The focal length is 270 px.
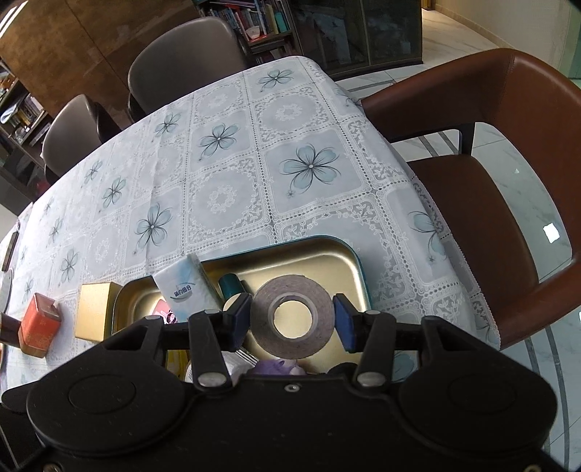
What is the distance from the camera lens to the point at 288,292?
0.138 metres

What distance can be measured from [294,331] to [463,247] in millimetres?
500

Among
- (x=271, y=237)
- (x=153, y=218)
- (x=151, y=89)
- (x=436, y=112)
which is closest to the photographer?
(x=271, y=237)

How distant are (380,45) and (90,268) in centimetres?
201.7

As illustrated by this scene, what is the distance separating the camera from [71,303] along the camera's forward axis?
1.208 feet

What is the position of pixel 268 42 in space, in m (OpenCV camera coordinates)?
(-0.150, -1.213, 1.373)

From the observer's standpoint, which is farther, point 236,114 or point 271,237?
point 236,114

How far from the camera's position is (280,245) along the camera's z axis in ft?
0.886

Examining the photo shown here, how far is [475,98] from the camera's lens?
0.471m

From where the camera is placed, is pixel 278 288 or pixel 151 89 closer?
pixel 278 288

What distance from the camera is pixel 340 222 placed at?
11.94 inches

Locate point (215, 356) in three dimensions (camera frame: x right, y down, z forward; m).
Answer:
(-0.021, 0.033, 0.068)

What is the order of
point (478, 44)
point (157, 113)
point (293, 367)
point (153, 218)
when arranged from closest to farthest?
point (293, 367) < point (153, 218) < point (157, 113) < point (478, 44)

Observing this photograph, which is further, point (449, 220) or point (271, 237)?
point (449, 220)

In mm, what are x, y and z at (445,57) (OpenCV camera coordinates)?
(1183, -1392, 1520)

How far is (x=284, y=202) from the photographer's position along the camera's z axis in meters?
0.335

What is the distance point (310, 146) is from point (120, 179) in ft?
1.319

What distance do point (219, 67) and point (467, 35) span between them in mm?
2465

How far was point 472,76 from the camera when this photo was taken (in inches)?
16.66

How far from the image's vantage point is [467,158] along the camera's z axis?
0.649m

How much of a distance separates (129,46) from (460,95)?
1618 mm

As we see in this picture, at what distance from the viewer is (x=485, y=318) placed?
28.7 centimetres

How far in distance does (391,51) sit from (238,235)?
1936 mm
